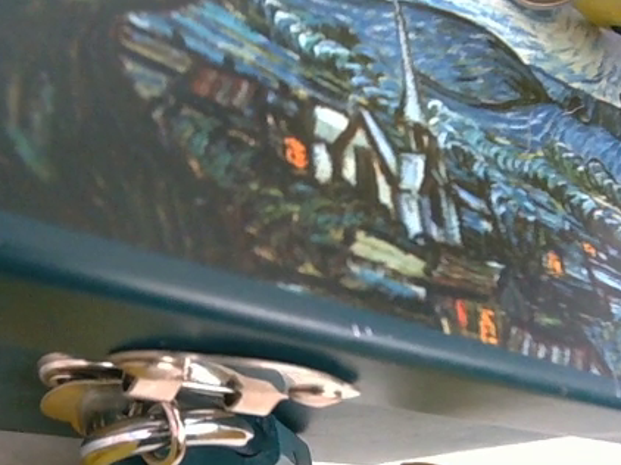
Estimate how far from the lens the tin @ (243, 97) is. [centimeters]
4.8 centimeters
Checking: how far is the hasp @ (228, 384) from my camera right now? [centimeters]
5.0 centimeters
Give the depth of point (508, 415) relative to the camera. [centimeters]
6.3 centimeters
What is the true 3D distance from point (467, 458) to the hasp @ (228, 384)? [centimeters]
12.7 centimeters
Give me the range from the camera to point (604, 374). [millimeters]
61 millimeters
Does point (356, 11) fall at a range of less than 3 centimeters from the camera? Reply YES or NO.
NO
